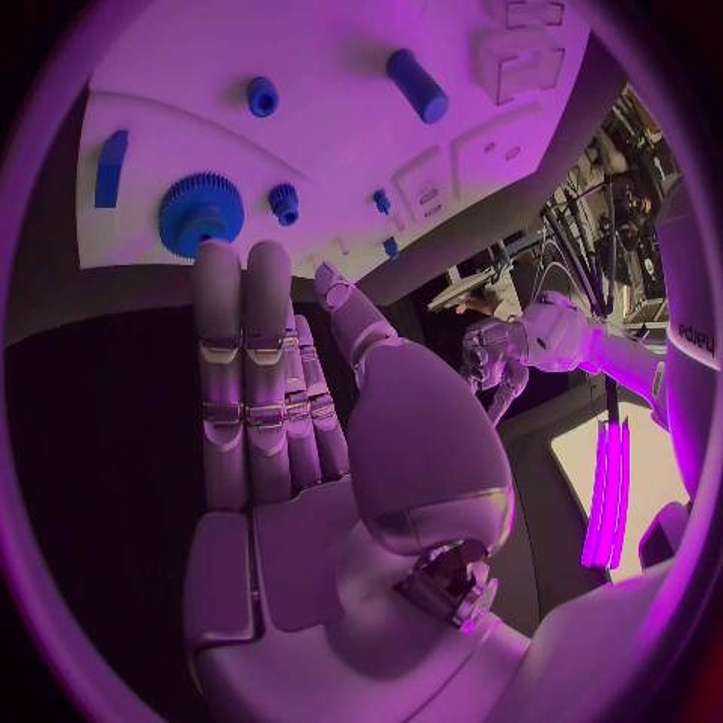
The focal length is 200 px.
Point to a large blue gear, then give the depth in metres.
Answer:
[192,216], 0.087 metres

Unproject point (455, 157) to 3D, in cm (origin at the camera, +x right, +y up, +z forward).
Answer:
(9.9, 16.3, 14.8)

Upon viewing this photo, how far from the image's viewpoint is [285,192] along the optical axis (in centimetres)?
12.3

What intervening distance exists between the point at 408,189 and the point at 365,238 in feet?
0.29

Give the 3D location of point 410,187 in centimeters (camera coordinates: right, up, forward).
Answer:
(5.5, 14.3, 17.4)

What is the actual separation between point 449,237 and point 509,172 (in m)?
0.18

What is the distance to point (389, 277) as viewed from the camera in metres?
0.46

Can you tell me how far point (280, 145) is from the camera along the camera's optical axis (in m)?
0.09

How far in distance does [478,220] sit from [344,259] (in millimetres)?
285

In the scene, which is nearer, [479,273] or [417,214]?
[417,214]

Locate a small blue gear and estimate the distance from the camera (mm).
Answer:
(283,201), 123 mm

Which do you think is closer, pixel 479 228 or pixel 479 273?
pixel 479 228

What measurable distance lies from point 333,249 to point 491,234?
465 millimetres

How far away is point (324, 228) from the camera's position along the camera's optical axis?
195mm

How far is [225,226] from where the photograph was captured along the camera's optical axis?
4.15 inches

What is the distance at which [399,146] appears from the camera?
129mm

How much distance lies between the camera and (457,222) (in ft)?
1.00

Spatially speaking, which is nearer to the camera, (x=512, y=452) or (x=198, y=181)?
(x=198, y=181)

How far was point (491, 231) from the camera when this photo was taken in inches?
16.19
